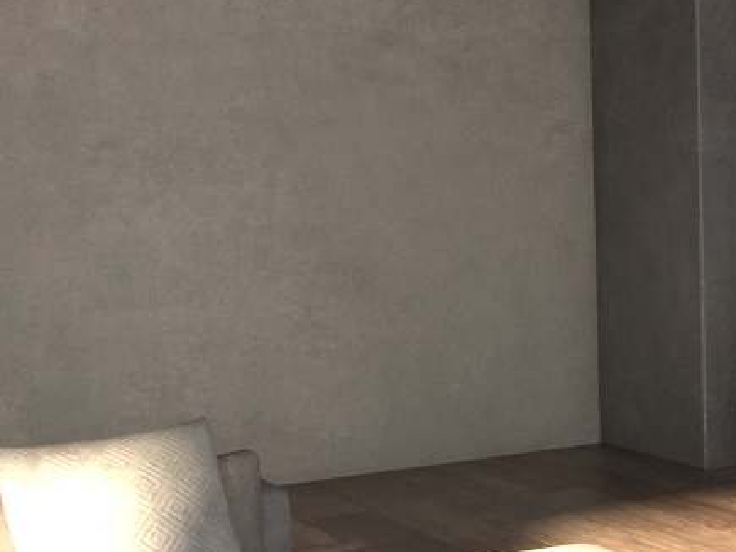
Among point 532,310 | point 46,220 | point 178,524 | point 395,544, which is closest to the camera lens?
point 178,524

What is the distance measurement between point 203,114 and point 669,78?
199 centimetres

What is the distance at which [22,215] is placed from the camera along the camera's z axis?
576 cm

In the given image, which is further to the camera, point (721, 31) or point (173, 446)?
point (721, 31)

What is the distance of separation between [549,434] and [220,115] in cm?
215

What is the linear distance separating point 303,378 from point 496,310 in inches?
38.8

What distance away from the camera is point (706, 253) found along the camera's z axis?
6.34 metres

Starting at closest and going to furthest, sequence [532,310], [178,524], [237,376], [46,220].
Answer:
[178,524] < [46,220] < [237,376] < [532,310]

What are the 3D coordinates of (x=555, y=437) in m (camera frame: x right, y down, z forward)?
(0.86, 0.74, 6.95)

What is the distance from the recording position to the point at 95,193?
5.89 metres

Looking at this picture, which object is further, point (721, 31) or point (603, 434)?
point (603, 434)

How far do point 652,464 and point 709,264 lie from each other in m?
0.91

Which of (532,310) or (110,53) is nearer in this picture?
(110,53)

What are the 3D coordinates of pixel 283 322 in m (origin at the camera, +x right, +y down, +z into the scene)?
(-0.36, 0.20, 6.30)

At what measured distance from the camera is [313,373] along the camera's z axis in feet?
20.9

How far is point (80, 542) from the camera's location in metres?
3.18

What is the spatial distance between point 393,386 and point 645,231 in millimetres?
1301

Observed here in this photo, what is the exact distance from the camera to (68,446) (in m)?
3.34

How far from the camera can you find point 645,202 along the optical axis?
6.64m

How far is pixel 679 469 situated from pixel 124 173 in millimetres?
2650

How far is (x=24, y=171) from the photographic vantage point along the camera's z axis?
575cm

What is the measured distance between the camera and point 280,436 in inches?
249

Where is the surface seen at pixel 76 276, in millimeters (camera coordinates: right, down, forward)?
(-1157, 4, 5875)
